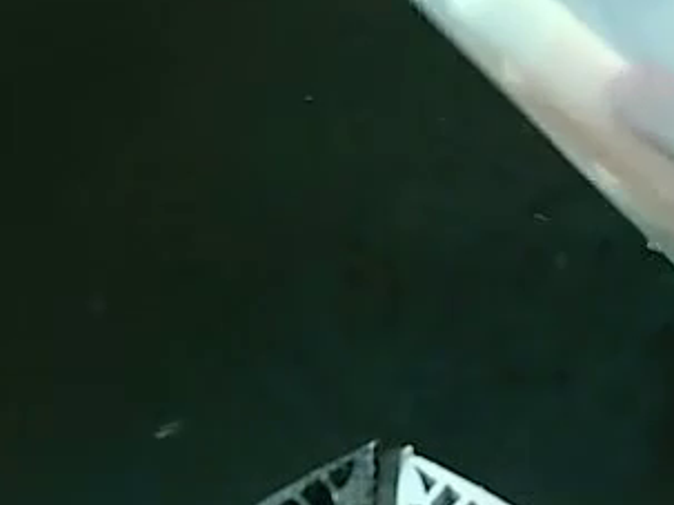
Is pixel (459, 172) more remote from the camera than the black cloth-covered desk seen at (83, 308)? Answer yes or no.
no
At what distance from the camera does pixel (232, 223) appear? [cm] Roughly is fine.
38 centimetres
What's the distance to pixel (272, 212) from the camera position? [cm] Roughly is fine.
38 centimetres
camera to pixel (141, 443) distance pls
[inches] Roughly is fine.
15 inches
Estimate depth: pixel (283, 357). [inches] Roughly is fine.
14 inches
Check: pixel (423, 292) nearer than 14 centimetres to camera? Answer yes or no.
no
